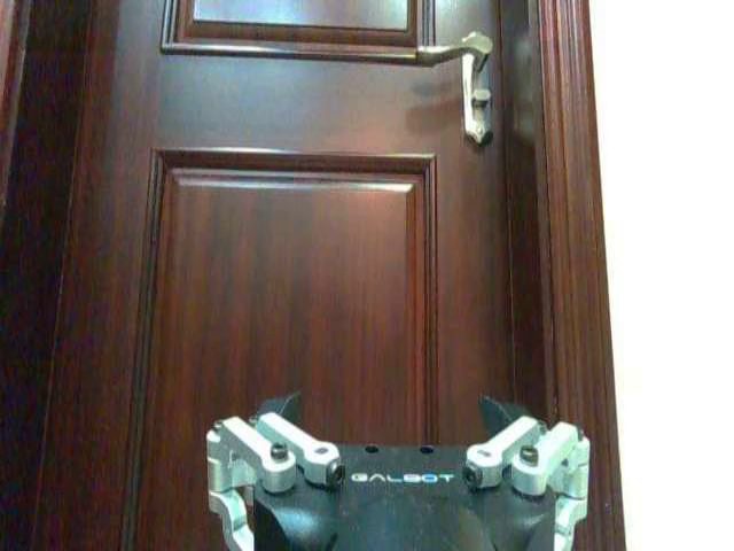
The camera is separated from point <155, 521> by 499 mm.
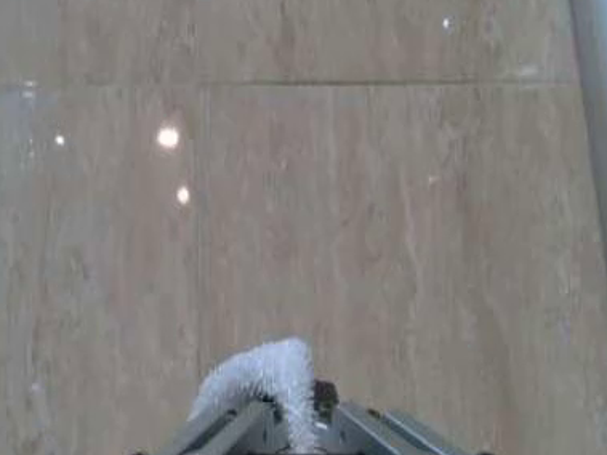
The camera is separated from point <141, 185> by 289 mm.
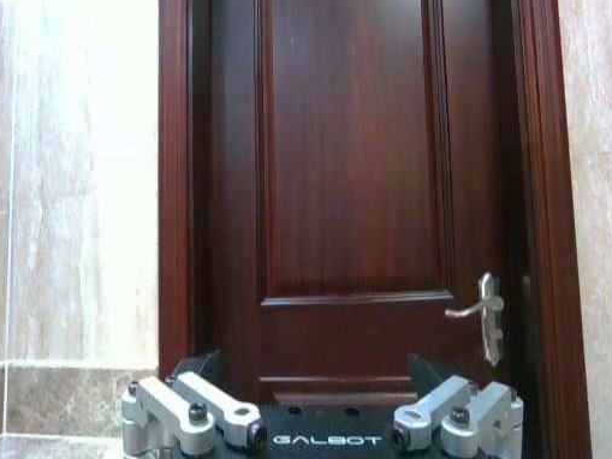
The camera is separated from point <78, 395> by 814 mm.
